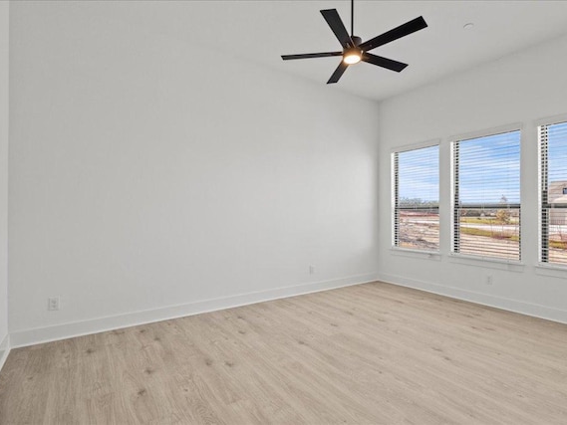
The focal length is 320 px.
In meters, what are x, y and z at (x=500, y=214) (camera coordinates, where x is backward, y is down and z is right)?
(-4.16, 0.03, 2.89)

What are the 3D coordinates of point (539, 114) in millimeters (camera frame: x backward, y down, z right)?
(-3719, -1165, 3058)

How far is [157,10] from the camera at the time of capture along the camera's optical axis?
11.0ft

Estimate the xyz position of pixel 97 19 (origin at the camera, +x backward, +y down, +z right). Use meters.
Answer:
(-3.42, -2.01, -1.93)

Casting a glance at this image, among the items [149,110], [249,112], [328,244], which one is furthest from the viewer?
[328,244]

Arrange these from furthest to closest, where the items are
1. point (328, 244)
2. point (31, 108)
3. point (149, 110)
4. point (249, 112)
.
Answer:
point (328, 244) > point (249, 112) > point (149, 110) > point (31, 108)

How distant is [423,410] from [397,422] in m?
0.23

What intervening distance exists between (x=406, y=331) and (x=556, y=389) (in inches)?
50.3

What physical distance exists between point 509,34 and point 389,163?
2.49m

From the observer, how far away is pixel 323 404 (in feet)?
6.75

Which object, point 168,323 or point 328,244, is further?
point 328,244

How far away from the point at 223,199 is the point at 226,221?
0.94 feet

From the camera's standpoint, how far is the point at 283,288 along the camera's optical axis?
468 centimetres

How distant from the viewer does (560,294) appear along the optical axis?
11.6 ft

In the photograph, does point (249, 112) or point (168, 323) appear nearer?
point (168, 323)

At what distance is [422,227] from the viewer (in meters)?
5.16

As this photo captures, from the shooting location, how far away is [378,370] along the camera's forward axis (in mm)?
2476

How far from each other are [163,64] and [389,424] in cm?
405

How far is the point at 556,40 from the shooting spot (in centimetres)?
359

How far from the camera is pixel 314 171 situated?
503cm

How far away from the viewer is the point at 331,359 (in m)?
2.68

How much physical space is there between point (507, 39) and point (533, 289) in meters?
2.98

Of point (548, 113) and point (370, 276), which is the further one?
point (370, 276)
